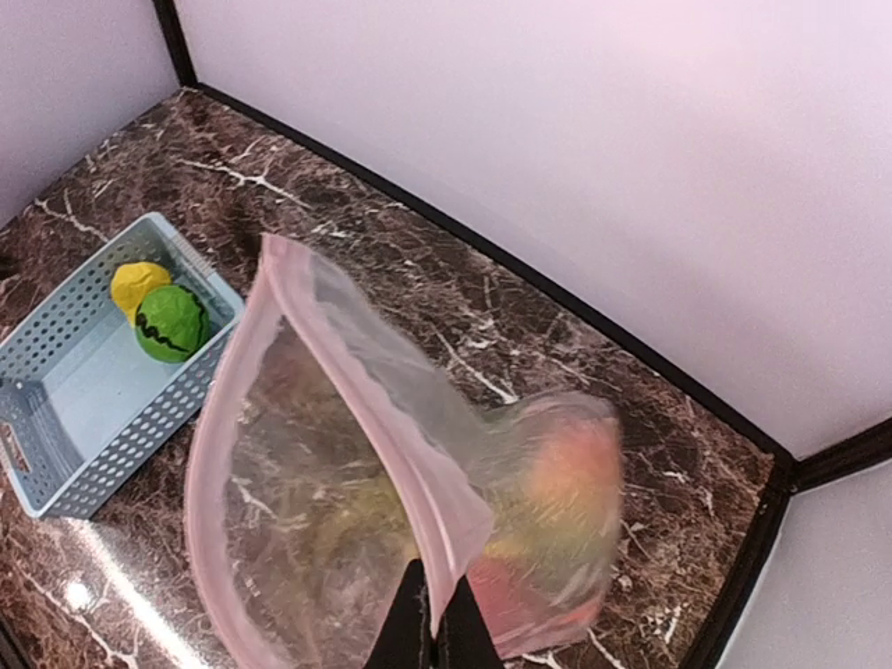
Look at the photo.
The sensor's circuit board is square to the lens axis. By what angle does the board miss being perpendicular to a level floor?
61°
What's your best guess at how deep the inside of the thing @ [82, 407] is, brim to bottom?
8 cm
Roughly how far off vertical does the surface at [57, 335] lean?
6°
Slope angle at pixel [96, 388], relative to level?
0°
